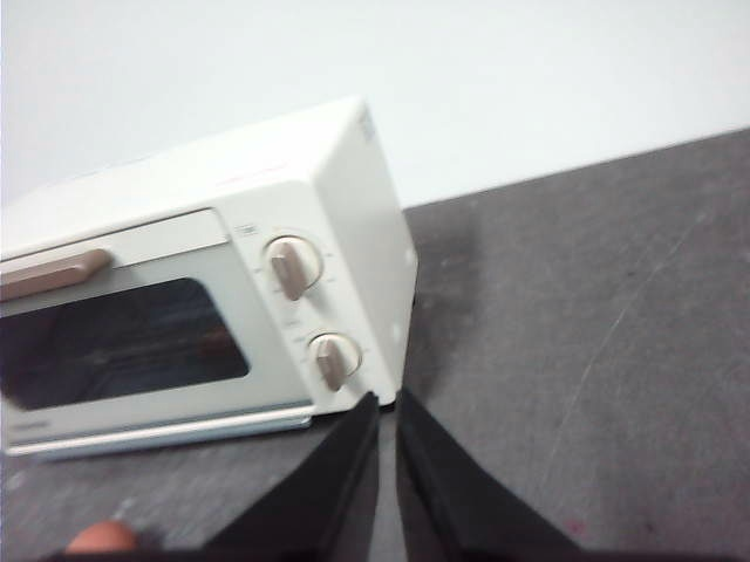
the egg at pixel [104, 537] side relative to gripper (left/right): left
gripper advance to level with the egg at pixel [104, 537] (centimeters): 14.8
required vertical fingertip shift to the egg at pixel [104, 537], wrist frame (centimeters): down: 20.0
